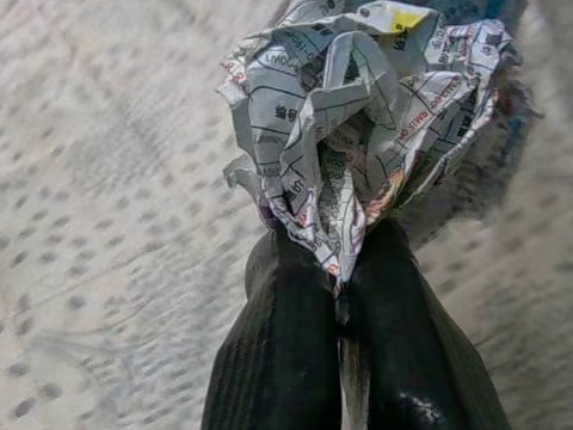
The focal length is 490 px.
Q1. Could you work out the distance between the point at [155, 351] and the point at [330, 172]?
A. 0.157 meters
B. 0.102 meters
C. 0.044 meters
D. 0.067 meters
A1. A

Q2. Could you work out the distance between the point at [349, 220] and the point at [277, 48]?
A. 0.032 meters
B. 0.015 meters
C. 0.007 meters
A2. A

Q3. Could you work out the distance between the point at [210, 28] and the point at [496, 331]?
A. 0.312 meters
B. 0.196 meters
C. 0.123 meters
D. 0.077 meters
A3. A

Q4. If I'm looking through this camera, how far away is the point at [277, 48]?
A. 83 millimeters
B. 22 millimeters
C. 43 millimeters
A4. A

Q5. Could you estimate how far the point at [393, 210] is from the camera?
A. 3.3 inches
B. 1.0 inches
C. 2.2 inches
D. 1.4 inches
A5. A

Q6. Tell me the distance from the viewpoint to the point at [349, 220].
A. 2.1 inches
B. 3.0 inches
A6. B

